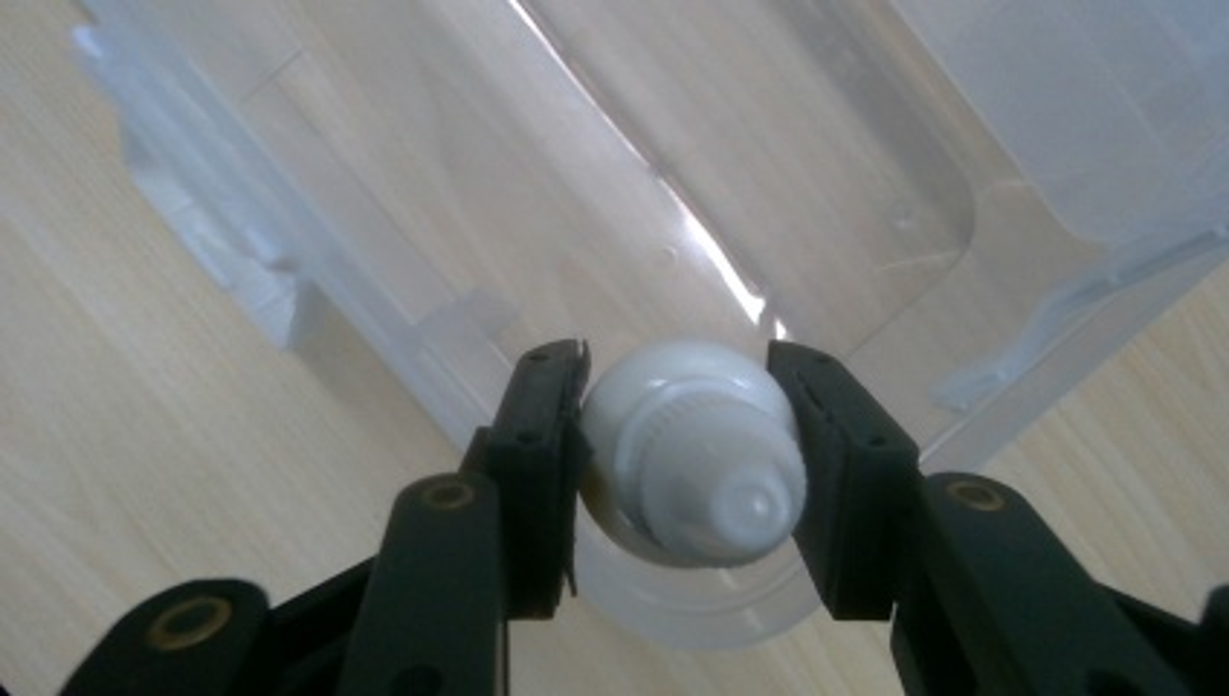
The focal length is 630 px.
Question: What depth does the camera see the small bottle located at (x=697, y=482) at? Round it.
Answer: 3 in or so.

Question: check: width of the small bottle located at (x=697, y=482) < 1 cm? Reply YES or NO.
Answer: NO.

